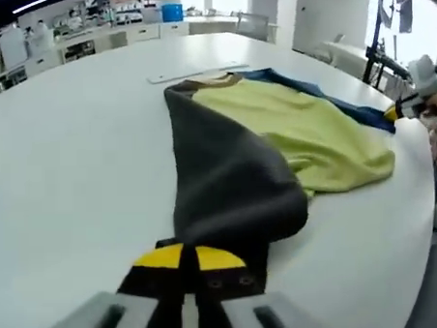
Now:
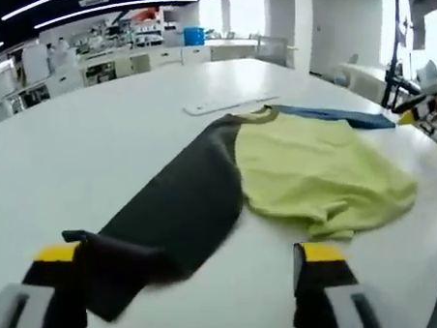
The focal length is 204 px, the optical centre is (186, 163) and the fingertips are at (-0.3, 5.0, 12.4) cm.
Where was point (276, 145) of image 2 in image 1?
[236, 108]
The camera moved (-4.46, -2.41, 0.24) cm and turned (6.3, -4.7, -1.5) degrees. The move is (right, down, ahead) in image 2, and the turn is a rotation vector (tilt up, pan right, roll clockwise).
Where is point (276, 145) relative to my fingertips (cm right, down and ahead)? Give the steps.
Same point in image 1: (236, 108)
Lens distortion: too large to triangulate
Depth by eye ≈ 32.6 cm
Right of the camera ≈ 15.6 cm
Down from the camera ≈ -3.0 cm
Offset = (right, down, depth) - fingertips = (15.6, -3.0, 32.6) - (-0.3, 5.0, 12.4) = (15.9, -8.0, 20.2) cm
If I closed now, would that point be between the fingertips? no
